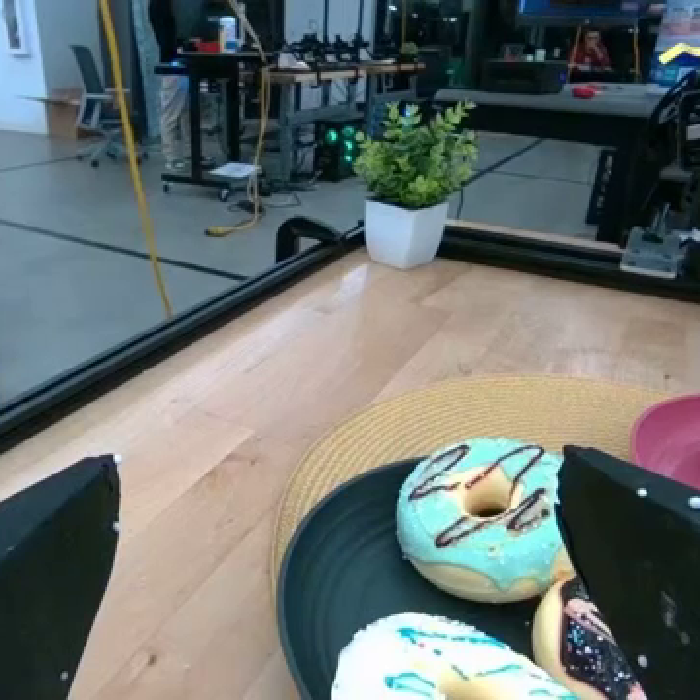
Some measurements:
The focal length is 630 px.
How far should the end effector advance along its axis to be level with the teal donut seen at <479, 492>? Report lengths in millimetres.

The forward offset of the teal donut seen at <479, 492> from the gripper's fingertips along the approach axis is 148 millimetres.

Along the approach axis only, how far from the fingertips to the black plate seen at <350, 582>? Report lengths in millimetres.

Along where the gripper points, the separation between its tips and the black plate seen at <350, 582> is 127 millimetres.

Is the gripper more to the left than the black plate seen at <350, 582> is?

Yes

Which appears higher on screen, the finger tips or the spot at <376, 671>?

In the picture, the finger tips appear higher than the spot at <376, 671>.

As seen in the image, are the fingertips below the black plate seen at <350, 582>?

No.

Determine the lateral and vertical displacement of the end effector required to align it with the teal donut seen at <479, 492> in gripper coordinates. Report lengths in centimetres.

The sideways and vertical offset from the gripper's axis to the teal donut seen at <479, 492> is 8.1 centimetres right and 9.8 centimetres down.

